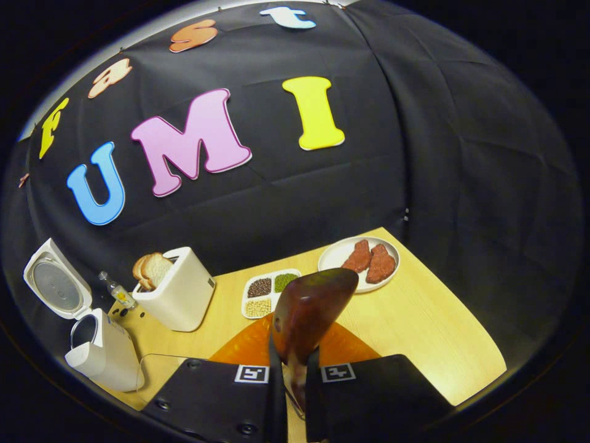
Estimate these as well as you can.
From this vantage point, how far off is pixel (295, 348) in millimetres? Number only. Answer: 70
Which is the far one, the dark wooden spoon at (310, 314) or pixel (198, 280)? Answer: pixel (198, 280)
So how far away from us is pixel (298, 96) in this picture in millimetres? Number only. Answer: 507
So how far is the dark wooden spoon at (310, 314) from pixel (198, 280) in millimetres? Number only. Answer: 489
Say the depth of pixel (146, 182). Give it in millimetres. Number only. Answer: 493
